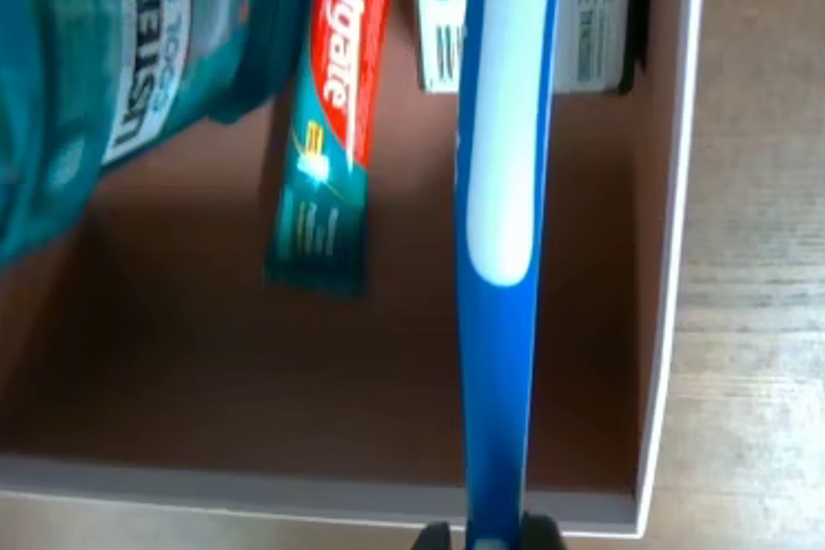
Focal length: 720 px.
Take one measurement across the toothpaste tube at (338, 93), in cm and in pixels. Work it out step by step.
Real size ≈ 2.3 cm
Edges: (295, 89), (376, 97)
Apparent size = √((376 − 295)² + (97 − 89)²) = 81 px
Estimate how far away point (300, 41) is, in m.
0.199
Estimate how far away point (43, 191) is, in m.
0.115
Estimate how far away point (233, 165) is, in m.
0.238
